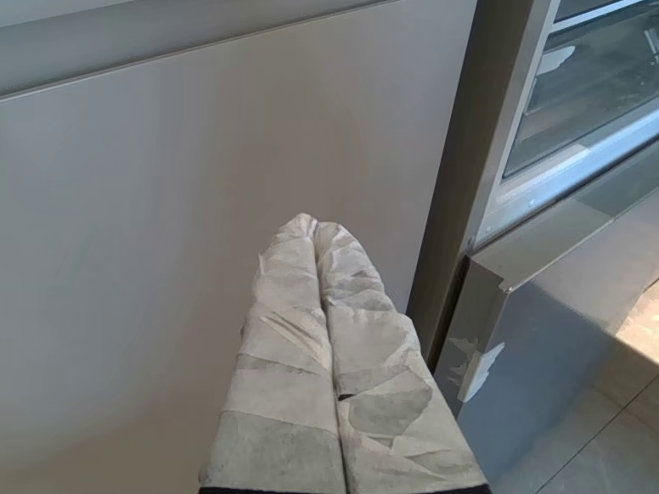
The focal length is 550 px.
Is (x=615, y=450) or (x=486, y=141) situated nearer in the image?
(x=486, y=141)

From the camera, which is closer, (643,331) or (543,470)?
(543,470)

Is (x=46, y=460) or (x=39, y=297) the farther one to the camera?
(x=46, y=460)

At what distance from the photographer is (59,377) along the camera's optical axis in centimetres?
35.6

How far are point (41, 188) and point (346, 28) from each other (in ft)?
0.706

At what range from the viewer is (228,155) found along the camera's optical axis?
358 mm

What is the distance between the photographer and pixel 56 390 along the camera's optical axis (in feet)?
1.184

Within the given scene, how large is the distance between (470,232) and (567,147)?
7.81 inches

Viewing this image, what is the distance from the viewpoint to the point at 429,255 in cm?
64.5

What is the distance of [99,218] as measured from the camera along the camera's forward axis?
31.4cm

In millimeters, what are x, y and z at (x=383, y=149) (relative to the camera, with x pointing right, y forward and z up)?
(40, 467, 79)

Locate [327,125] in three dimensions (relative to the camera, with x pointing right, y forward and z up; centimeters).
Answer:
(-0.4, 40.6, 8.7)

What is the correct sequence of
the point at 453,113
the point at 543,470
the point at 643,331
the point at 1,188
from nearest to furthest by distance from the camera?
the point at 1,188, the point at 453,113, the point at 543,470, the point at 643,331

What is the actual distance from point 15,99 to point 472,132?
407 mm

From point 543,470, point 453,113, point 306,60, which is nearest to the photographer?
point 306,60

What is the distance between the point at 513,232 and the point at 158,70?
48.1cm

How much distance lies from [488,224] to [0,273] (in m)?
0.497

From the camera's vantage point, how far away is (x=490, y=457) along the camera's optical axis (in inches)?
41.58

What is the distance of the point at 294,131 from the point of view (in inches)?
15.22

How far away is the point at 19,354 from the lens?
1.066ft

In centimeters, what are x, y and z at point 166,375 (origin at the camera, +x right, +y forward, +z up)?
(-13.2, 43.3, -10.2)

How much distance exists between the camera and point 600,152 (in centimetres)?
76.4

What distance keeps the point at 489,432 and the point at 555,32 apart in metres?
0.624
